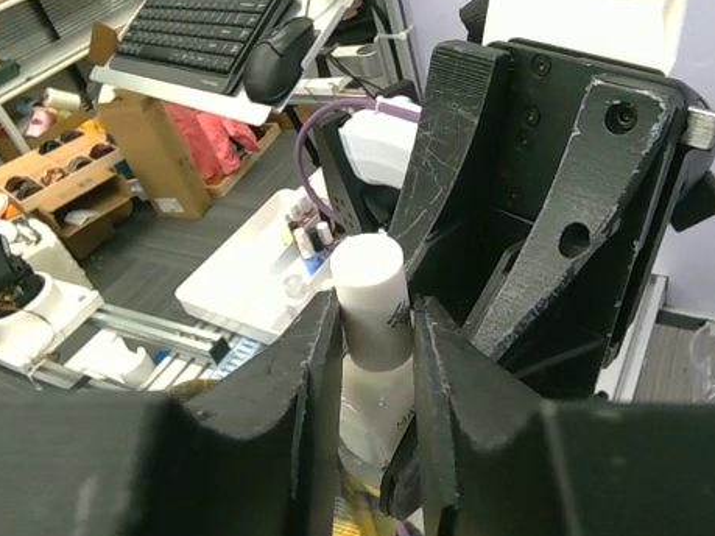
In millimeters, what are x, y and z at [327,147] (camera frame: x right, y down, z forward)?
(-23, -97, 489)

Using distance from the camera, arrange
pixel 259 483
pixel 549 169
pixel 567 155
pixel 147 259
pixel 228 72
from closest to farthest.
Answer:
1. pixel 259 483
2. pixel 567 155
3. pixel 549 169
4. pixel 228 72
5. pixel 147 259

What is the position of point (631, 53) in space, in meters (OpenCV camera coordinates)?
(0.077, -0.060, 0.163)

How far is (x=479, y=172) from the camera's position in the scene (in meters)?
0.181

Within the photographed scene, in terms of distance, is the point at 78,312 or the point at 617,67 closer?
the point at 617,67

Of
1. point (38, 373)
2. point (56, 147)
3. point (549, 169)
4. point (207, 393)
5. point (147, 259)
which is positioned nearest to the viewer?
point (207, 393)

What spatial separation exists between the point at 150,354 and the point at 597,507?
0.907 m

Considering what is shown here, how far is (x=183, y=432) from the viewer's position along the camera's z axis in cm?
4.2

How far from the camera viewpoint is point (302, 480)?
8.4cm

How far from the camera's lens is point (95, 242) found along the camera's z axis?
105.76 inches

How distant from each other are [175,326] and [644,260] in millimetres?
780

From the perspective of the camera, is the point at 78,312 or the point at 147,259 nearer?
the point at 78,312

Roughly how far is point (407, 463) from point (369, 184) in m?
0.380

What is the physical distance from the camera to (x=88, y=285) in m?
2.472

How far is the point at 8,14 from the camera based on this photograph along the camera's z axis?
10.915ft

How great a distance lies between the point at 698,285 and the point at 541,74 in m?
0.651

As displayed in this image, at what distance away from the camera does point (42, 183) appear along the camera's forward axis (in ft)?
8.332

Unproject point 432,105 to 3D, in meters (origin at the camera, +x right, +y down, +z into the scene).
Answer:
(0.022, -0.048, 0.178)

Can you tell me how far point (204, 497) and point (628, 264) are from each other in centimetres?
14.6

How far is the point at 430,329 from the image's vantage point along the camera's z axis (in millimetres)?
116

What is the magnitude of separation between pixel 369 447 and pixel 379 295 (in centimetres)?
4.7

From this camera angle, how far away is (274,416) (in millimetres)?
74

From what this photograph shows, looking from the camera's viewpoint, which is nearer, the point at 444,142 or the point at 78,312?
the point at 444,142
